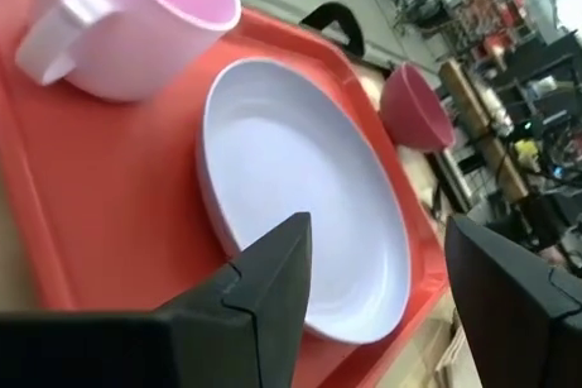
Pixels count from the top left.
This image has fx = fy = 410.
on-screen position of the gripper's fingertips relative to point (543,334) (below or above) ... above
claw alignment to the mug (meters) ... left by 0.113, up by 0.060
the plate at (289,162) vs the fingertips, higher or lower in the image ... higher
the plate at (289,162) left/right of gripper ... left
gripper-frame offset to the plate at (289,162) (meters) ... left by 0.066, down by 0.074, forward by 0.266
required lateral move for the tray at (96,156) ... left
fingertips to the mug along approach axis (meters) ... 0.114
